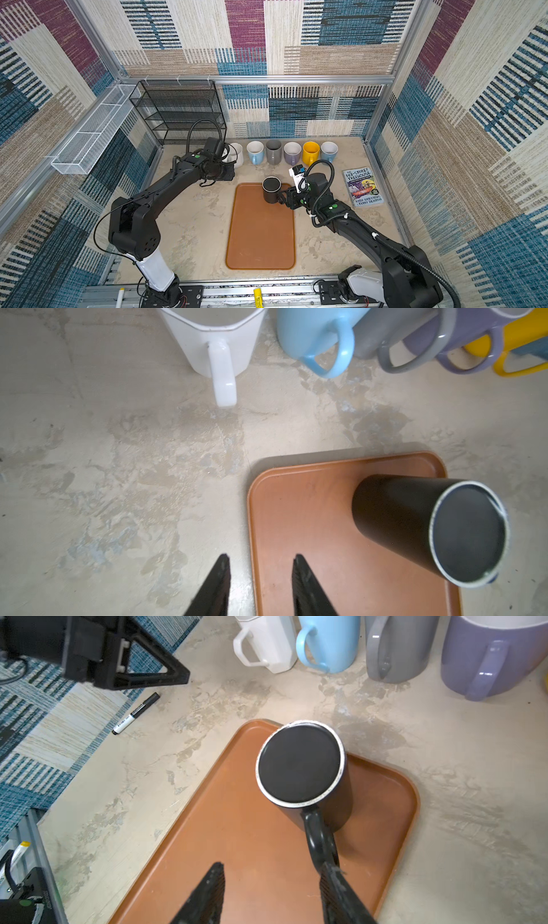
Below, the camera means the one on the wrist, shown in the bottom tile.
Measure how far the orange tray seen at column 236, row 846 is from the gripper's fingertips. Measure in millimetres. Looks like 195 mm.
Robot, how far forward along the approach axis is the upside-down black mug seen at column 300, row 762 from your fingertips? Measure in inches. 3.9 in more.
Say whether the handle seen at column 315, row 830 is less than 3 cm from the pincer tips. no
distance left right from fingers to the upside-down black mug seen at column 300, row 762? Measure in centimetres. Roughly 2.6 cm right for the upside-down black mug seen at column 300, row 762.
